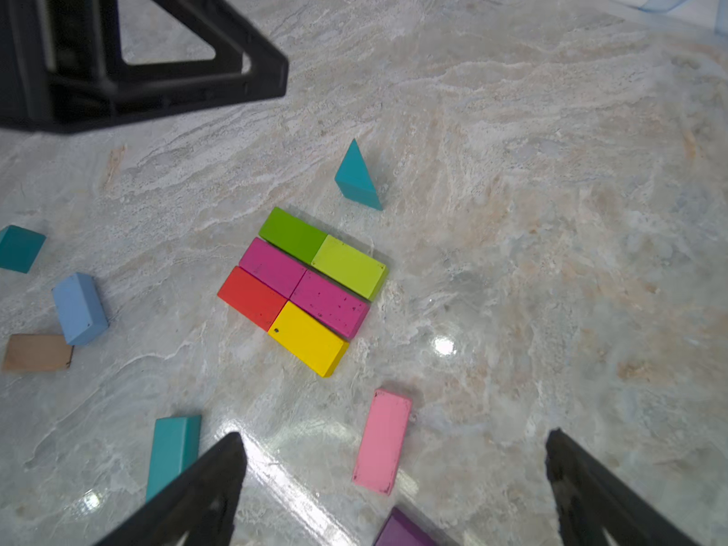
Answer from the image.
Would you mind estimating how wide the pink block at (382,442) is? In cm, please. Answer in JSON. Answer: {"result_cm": 2.9}
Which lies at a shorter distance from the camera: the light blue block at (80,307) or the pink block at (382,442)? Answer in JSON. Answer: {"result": "pink block"}
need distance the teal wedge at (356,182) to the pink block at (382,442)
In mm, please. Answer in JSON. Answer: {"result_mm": 195}
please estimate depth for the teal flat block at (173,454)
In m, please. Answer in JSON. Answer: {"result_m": 0.237}
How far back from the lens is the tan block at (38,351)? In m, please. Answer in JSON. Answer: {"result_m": 0.275}
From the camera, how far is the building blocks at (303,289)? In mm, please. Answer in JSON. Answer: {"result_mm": 261}
